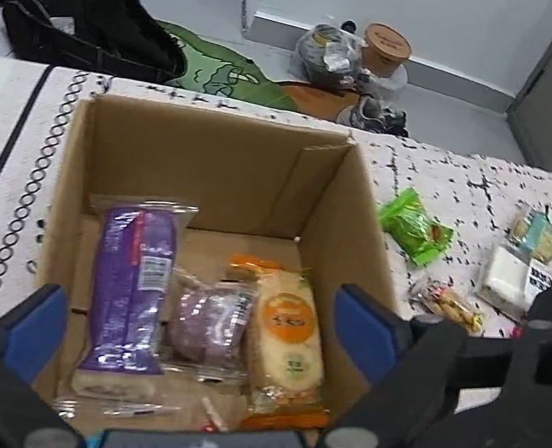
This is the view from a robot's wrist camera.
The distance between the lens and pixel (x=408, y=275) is 38cm.
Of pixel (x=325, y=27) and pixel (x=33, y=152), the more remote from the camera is pixel (x=325, y=27).
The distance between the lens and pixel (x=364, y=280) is 26cm.
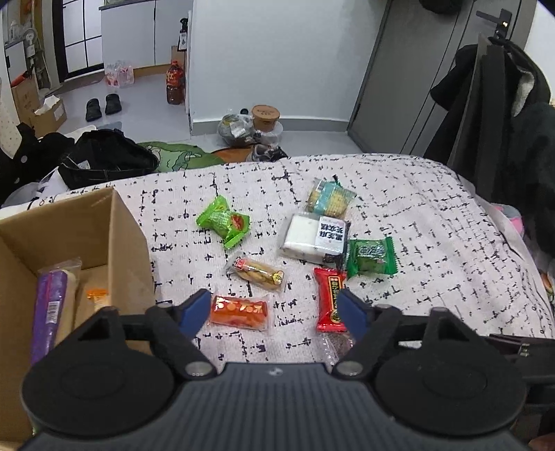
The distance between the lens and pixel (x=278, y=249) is 29cm.
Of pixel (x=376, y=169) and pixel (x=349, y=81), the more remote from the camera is pixel (x=349, y=81).
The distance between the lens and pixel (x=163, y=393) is 5cm.
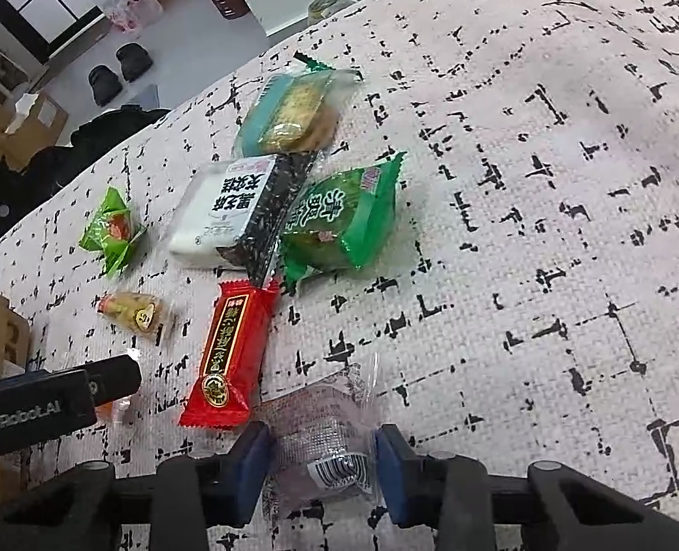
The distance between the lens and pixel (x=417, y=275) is 19cm.
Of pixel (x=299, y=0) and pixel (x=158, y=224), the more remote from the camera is pixel (x=299, y=0).
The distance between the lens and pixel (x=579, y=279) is 16cm.
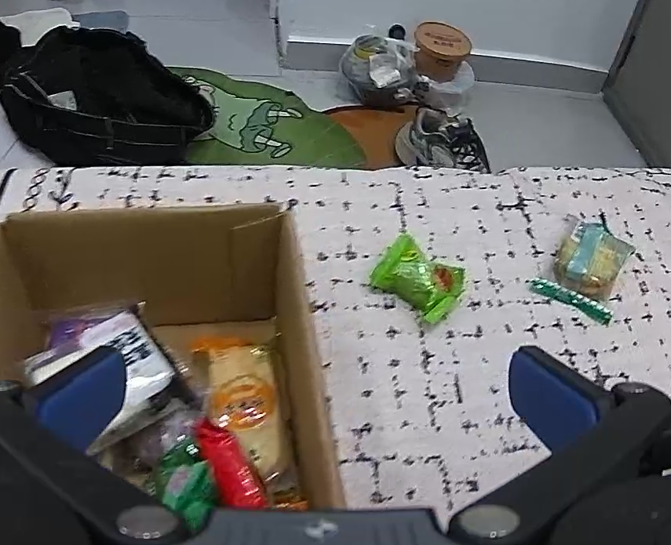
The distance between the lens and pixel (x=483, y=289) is 40cm.
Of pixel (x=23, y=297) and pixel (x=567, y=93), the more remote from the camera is pixel (x=567, y=93).
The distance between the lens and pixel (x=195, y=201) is 41cm.
